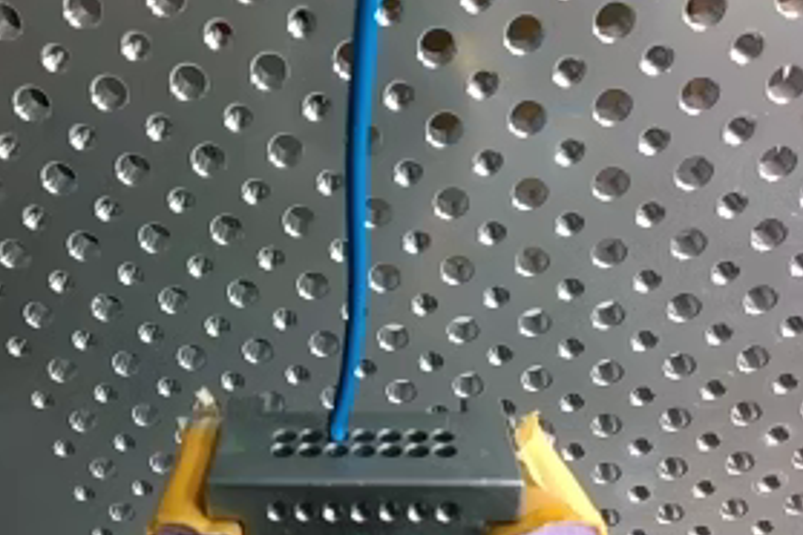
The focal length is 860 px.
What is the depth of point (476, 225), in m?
0.229
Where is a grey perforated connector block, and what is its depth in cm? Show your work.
Pixel: (415, 481)
Endpoints: (211, 470), (519, 470)
Size in the image = 519 - 211 = 308 px
Physical size: about 4.0 cm
Distance = focal length * physical size / size in the image = 860 * 4.0 / 308 = 11.2 cm
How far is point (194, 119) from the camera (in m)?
0.216
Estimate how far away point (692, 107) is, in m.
0.210
